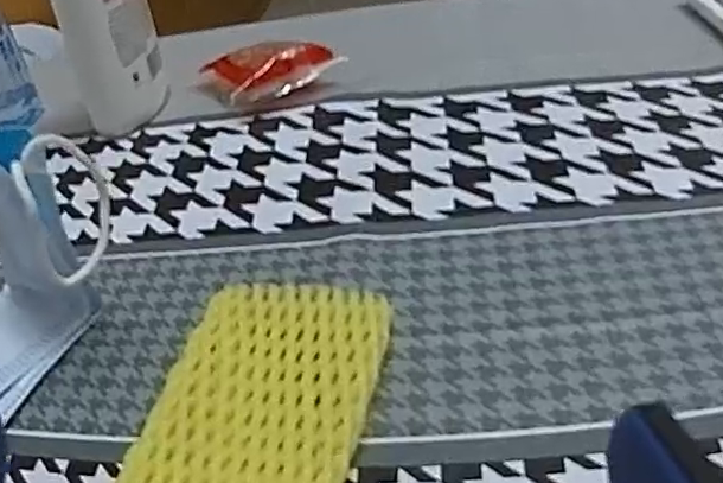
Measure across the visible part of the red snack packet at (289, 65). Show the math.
Real span ≈ 7.6 cm
Endpoints: (214, 88), (332, 52)
Span in the image = sqrt((332 - 214)^2 + (88 - 52)^2) = 123 px
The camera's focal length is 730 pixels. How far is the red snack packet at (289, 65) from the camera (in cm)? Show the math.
Distance = focal length * real span / span in the image = 730 * 7.6 / 123 = 45.1 cm
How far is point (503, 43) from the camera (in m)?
0.45
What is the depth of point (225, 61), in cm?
45.4
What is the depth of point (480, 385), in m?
0.23
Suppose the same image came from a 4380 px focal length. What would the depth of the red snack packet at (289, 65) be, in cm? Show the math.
Distance = focal length * real span / span in the image = 4380 * 7.6 / 123 = 270.6 cm
